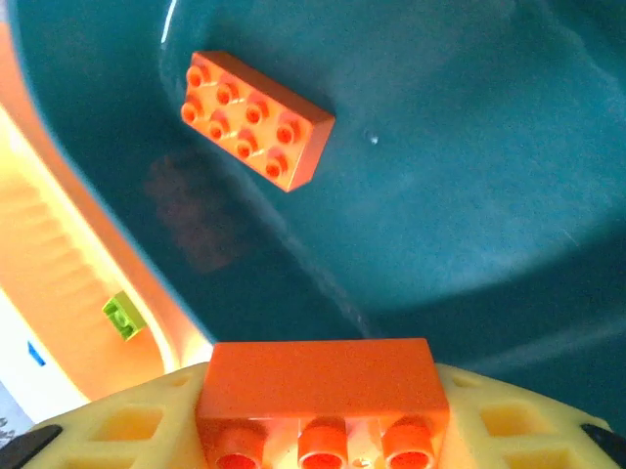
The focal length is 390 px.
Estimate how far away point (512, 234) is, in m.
0.14
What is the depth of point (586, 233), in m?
0.13
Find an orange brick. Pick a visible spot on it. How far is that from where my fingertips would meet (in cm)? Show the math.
Where the fingertips would meet: pixel (315, 383), depth ≈ 9.3 cm
Orange brick: pixel (277, 132), depth ≈ 15.2 cm
Forward = object depth - fingertip depth = 15.2 - 9.3 = 5.9 cm
Right of the fingertips ≈ -1.5 cm
Down from the fingertips ≈ -7.7 cm
Straight-line distance = sqrt(forward^2 + right^2 + down^2) = sqrt(5.9^2 + (-1.5)^2 + (-7.7)^2) = 9.8 cm
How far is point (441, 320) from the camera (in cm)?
17.2
